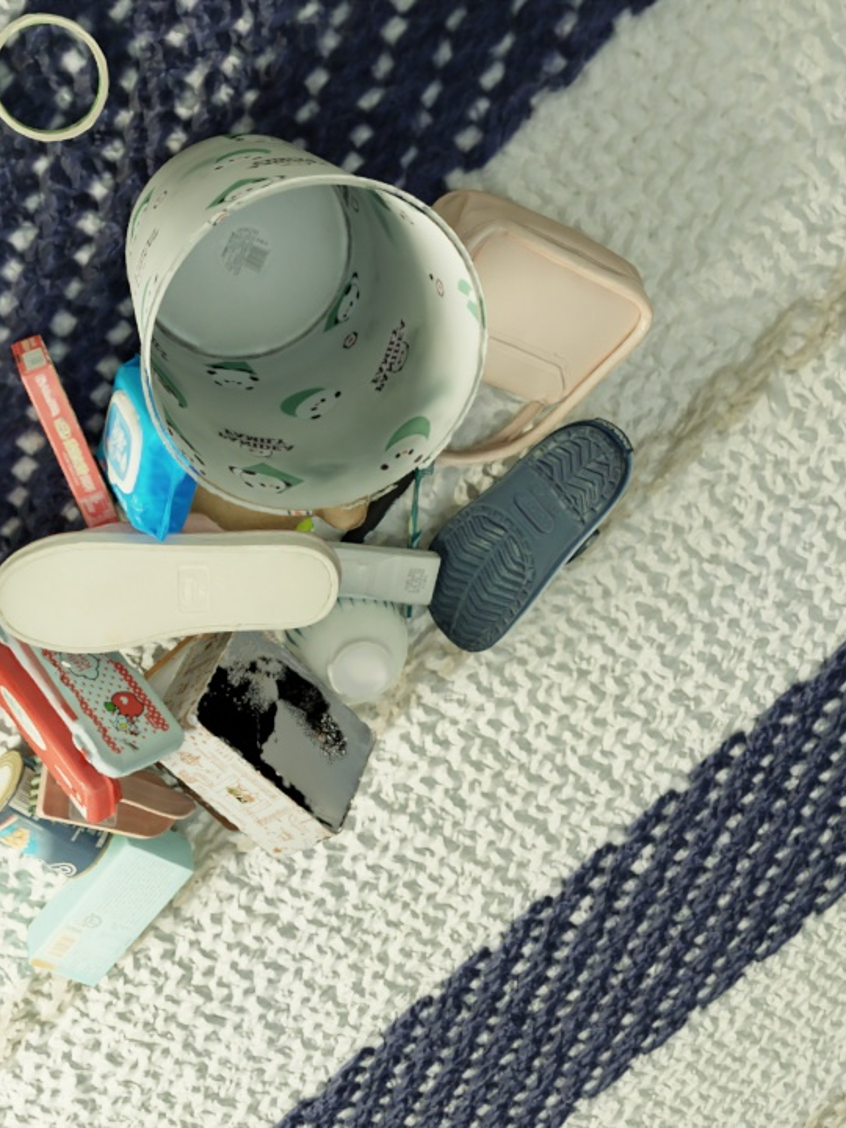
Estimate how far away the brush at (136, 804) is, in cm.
125.1
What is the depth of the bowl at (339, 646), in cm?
130.1
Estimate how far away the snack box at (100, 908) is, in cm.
135.7
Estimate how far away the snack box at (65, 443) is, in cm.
112.5
